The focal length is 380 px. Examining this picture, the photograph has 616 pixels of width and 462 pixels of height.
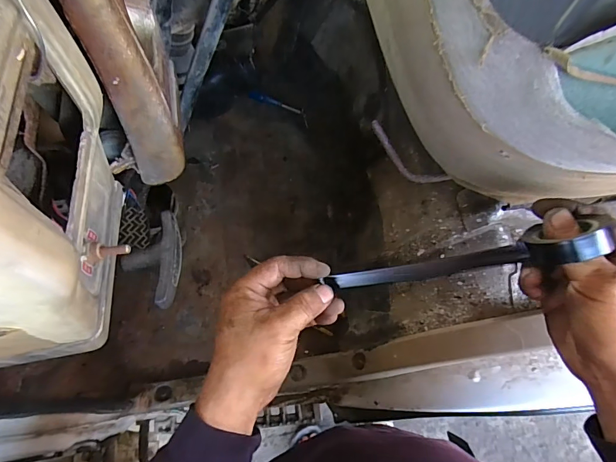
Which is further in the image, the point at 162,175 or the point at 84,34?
the point at 162,175

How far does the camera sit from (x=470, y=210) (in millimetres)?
470

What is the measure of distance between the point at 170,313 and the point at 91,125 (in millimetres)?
480

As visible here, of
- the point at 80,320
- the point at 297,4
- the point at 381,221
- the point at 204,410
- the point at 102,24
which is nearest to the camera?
the point at 102,24

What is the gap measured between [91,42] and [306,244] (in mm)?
510

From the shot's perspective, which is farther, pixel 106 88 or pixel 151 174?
pixel 151 174

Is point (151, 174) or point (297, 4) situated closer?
point (151, 174)

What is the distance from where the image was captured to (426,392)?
1.691 ft

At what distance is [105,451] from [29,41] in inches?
22.70

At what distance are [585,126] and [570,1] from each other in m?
0.098

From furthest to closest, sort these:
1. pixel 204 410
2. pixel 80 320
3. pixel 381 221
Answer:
pixel 381 221 > pixel 204 410 > pixel 80 320

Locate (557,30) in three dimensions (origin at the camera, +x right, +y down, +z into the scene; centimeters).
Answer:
(18.0, -14.5, 28.8)

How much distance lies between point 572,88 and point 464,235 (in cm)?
21.2

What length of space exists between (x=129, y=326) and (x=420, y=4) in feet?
1.973

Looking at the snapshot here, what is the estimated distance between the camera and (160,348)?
24.24 inches

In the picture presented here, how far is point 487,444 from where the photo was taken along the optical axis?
119.0cm

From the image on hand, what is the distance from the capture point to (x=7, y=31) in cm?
13.9

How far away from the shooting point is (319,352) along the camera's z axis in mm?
610

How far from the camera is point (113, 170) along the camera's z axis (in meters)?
0.282

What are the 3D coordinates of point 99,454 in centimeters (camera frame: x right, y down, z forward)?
(-28.6, 30.6, 51.3)

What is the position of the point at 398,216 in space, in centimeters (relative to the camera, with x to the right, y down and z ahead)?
(12.9, -2.1, 56.2)

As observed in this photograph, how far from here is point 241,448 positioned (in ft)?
1.010

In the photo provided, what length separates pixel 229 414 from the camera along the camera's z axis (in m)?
0.294
